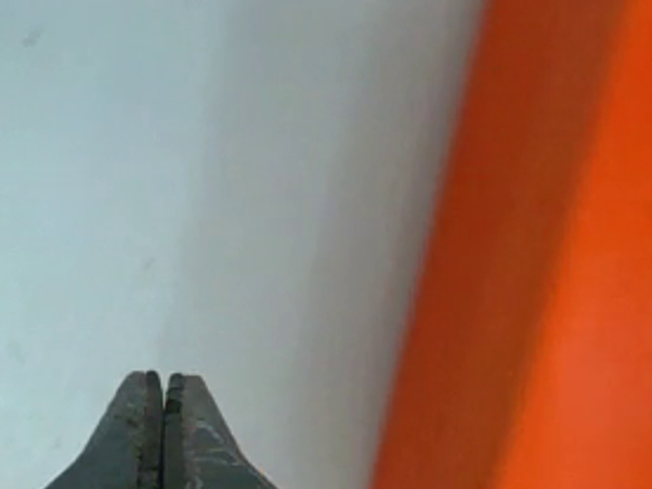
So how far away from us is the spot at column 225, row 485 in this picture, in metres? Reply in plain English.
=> In camera coordinates, the spot at column 225, row 485 has a depth of 0.099 metres.
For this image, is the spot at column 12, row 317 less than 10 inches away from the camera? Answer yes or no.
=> yes
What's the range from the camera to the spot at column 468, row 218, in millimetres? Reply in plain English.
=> The estimated depth of the spot at column 468, row 218 from the camera is 229 millimetres.
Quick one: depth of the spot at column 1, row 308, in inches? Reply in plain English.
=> Relative to the camera, the spot at column 1, row 308 sits at a depth of 8.4 inches.
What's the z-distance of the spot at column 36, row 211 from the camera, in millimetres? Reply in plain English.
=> The camera is separated from the spot at column 36, row 211 by 213 millimetres.
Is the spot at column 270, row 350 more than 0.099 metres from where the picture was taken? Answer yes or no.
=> yes
